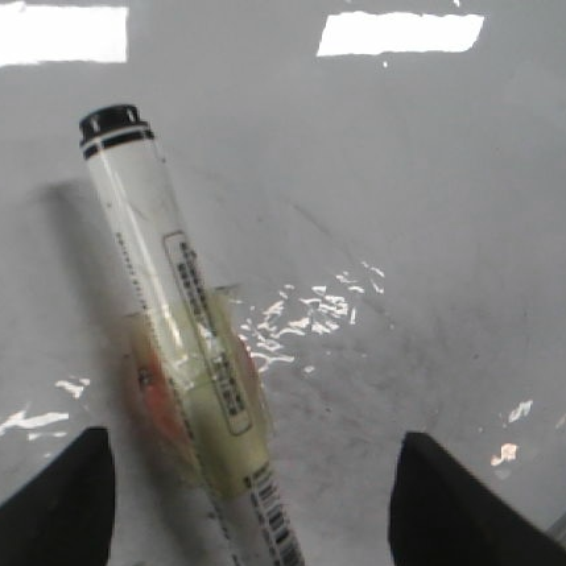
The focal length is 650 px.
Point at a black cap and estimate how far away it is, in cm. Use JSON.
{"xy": [107, 119], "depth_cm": 12.8}
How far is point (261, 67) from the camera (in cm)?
19.5
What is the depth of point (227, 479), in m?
0.134
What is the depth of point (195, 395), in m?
0.132
